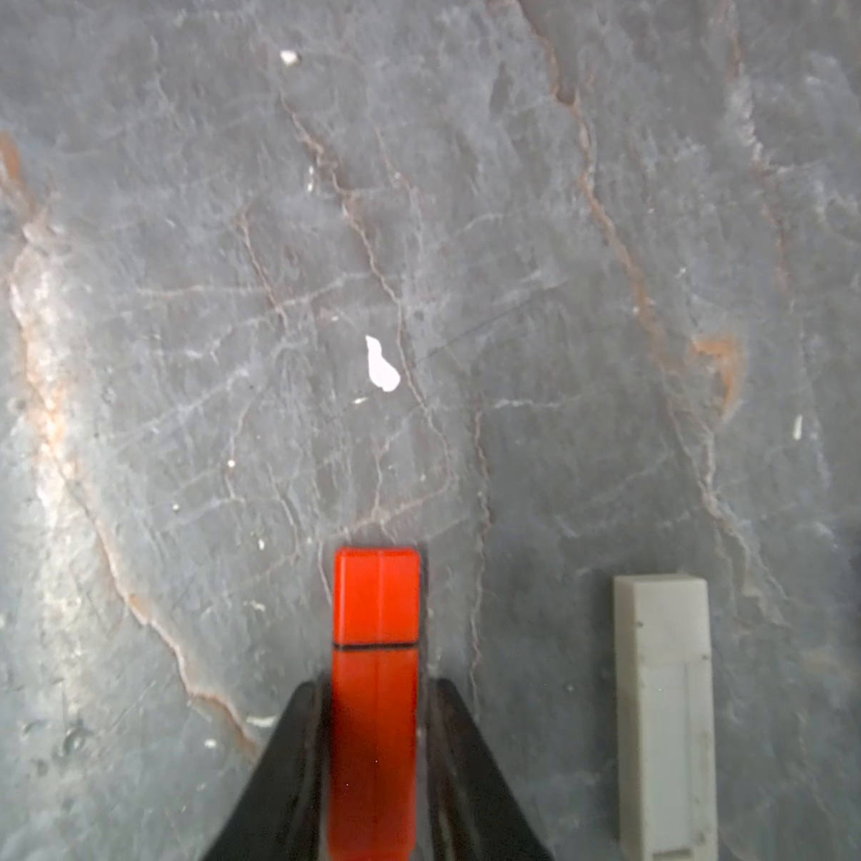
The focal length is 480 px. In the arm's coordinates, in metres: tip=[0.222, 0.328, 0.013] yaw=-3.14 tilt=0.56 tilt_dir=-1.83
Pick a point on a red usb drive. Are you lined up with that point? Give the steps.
Red usb drive: at (376, 672)
Where the gripper would land: (377, 703)
Gap right in the picture ≈ -0.001 m
Gap up in the picture ≈ 0.007 m
Picture right, in the arm's axes = (cos(yaw), sin(yaw)) = (cos(-3.14), sin(-3.14)) = (-1.000, -0.002)
Picture up, in the arm's axes = (-sin(yaw), cos(yaw)) = (0.002, -1.000)
Move = gap right · picture right + gap up · picture up = -0.001 · (-1.000, -0.002) + 0.007 · (0.002, -1.000) = (0.001, -0.007) m
Target = tip + move = (0.222, 0.328) + (0.001, -0.007) = (0.223, 0.321) m
Distance to move = √(0.001² + (-0.007)²) = 0.007 m
Lined up (within 0.02 m)? 0.007 < 0.02, so yes
